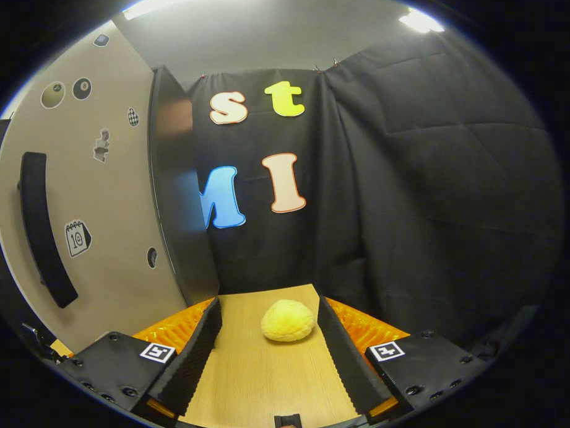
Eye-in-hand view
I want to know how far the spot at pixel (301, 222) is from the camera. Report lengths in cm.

88.4

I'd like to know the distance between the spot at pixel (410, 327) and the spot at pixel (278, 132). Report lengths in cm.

111.1

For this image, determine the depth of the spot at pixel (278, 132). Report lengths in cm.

86.2

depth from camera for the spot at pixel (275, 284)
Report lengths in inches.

34.4

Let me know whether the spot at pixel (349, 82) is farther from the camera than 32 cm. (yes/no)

Yes.

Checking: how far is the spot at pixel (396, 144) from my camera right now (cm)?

58.2

